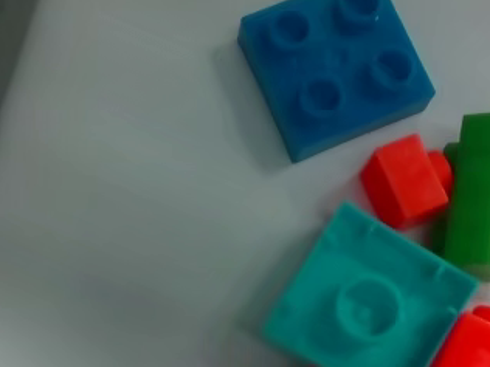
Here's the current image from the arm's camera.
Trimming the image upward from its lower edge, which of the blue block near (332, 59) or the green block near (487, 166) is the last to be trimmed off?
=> the blue block
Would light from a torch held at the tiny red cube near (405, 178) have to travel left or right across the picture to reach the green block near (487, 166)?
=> right
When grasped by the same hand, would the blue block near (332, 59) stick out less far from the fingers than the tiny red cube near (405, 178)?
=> no
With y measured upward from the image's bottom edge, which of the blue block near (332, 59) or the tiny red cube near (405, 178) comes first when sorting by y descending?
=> the blue block
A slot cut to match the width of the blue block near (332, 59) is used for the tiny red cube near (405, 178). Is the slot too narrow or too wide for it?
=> too wide
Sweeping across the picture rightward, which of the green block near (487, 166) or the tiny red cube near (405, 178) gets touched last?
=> the green block
